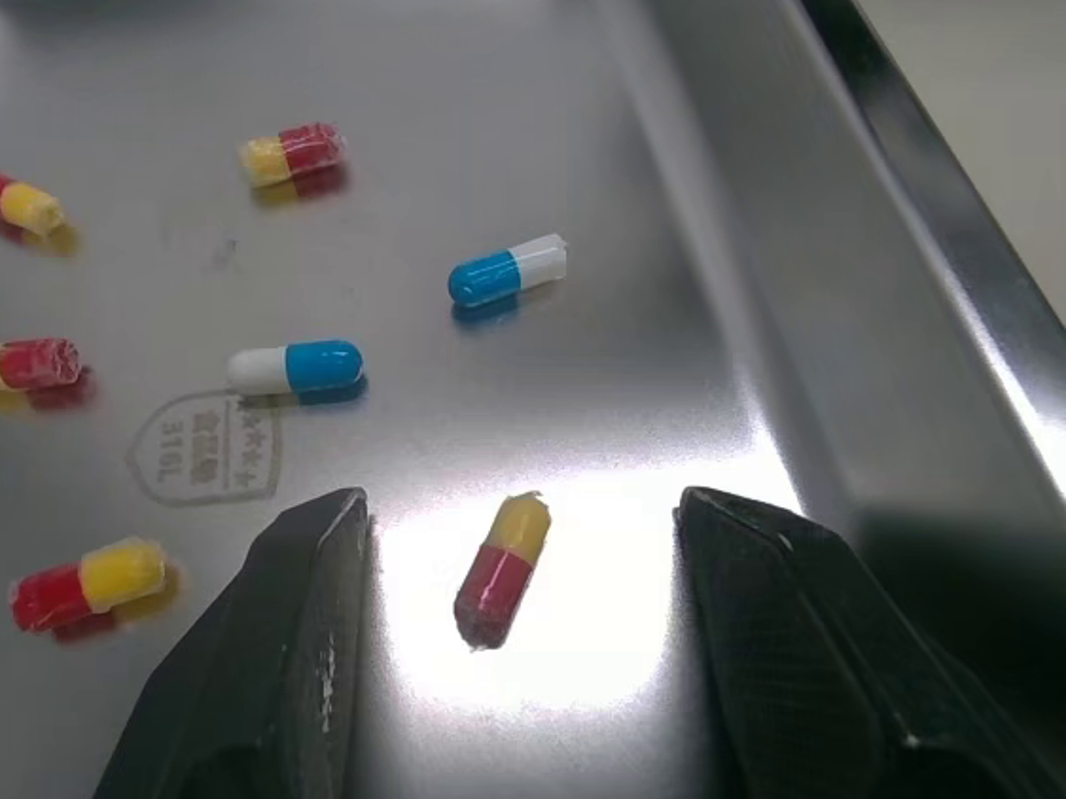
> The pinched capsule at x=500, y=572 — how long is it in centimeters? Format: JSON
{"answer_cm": 2.2}
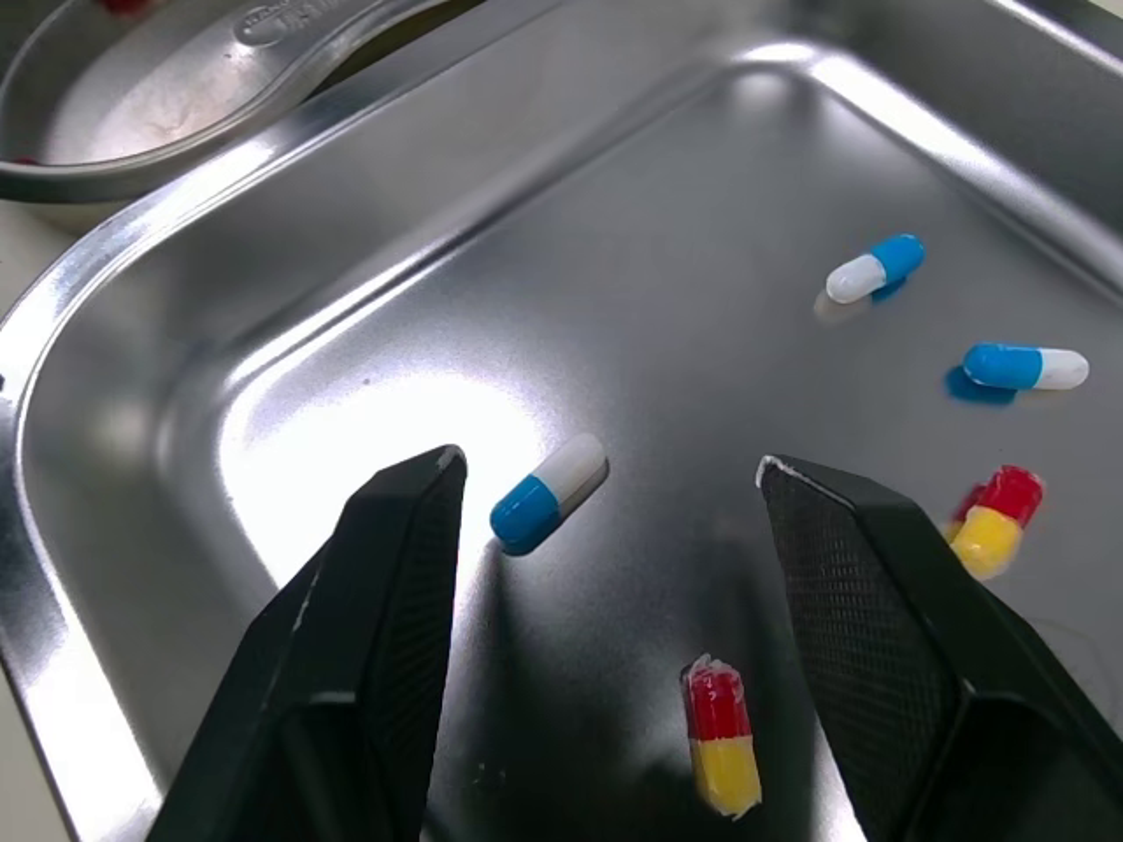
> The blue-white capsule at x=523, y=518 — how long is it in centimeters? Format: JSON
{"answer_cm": 2.4}
